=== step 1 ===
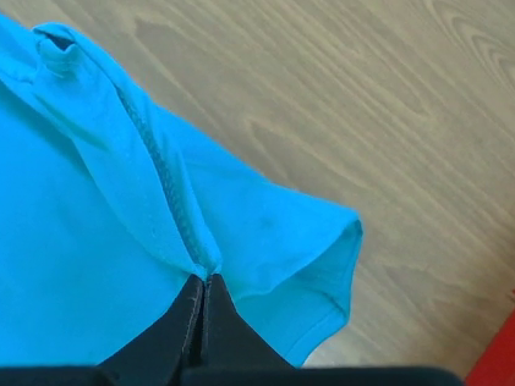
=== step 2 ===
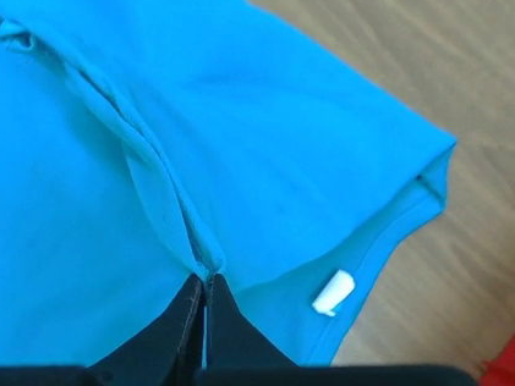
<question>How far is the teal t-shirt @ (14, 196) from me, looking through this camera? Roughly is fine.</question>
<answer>Along the camera's viewing axis, the teal t-shirt @ (14, 196) is 249 mm out.</answer>
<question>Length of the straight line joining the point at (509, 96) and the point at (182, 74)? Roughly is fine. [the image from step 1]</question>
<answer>The point at (182, 74) lies at a distance from the point at (509, 96) of about 242 mm.</answer>
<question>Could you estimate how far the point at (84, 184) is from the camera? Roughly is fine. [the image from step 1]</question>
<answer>The estimated depth of the point at (84, 184) from the camera is 304 mm.</answer>
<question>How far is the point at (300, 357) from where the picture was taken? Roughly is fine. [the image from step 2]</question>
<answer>The point at (300, 357) has a depth from the camera of 262 mm.</answer>
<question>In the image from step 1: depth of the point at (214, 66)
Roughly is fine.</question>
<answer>The z-distance from the camera to the point at (214, 66) is 338 mm.</answer>
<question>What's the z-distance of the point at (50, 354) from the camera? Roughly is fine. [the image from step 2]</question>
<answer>The camera sees the point at (50, 354) at a depth of 242 mm.</answer>
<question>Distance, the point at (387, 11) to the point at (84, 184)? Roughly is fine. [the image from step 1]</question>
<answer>The distance separating the point at (387, 11) and the point at (84, 184) is roughly 252 mm.</answer>
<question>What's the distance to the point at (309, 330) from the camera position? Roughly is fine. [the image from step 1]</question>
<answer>From where the picture was taken, the point at (309, 330) is about 305 mm away.</answer>
